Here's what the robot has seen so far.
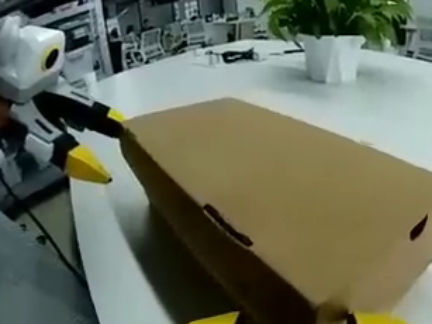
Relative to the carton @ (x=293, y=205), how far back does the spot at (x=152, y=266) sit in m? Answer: About 0.136m
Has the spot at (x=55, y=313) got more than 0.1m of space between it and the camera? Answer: Yes
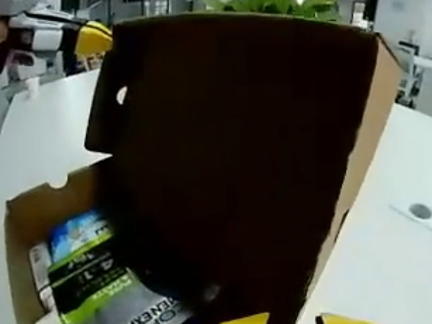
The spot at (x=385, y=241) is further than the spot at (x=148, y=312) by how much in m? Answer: About 0.128m
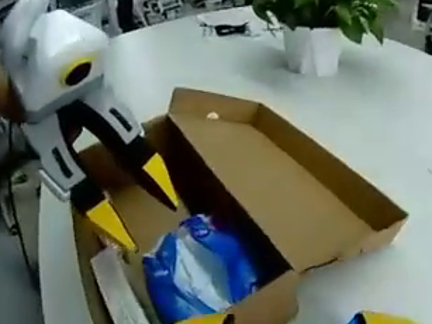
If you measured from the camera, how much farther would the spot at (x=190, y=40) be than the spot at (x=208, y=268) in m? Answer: About 0.866m
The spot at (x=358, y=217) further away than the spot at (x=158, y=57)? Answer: No
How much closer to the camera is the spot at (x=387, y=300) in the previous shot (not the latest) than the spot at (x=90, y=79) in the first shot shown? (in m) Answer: 1.057m
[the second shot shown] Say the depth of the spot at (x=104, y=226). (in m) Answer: About 0.325m
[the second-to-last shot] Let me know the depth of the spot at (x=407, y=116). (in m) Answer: About 0.767m
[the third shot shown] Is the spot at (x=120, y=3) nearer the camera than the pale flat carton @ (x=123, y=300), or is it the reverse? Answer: The pale flat carton @ (x=123, y=300)
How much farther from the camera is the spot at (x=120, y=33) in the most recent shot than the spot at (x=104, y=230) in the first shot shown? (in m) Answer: 1.704m
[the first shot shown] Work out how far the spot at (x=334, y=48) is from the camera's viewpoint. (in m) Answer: About 0.641m
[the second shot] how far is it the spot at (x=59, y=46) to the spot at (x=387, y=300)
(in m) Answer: About 0.437m
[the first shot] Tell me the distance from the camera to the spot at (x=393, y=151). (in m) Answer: About 0.376m
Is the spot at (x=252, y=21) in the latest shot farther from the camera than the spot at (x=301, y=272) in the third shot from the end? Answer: Yes
